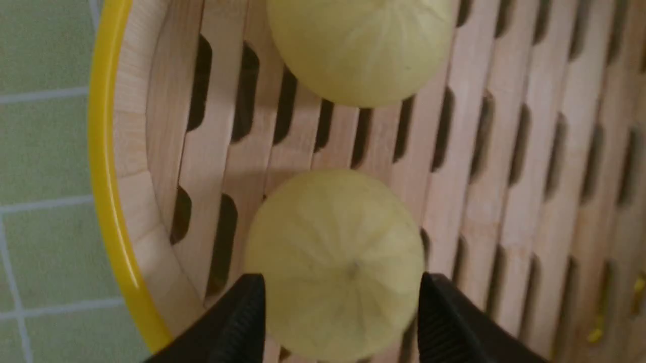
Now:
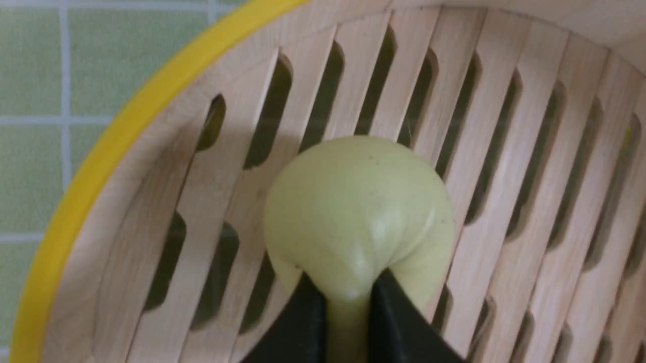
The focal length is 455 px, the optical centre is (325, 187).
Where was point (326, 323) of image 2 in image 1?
on the gripper
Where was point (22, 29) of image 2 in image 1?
out of view
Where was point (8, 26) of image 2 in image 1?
out of view
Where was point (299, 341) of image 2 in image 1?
on the gripper
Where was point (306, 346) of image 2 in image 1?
on the gripper
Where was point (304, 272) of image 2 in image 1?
on the gripper
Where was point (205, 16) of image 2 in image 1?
out of view
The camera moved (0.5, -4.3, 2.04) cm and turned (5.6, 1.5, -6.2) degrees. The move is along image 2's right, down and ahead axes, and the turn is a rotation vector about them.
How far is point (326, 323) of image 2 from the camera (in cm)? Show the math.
In image 1: it moves with the camera, so can't triangulate
Depth by eye ≈ 9.9 cm
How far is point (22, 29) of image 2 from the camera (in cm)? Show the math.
In image 1: out of view, so can't triangulate
Depth by eye ≈ 15.7 cm
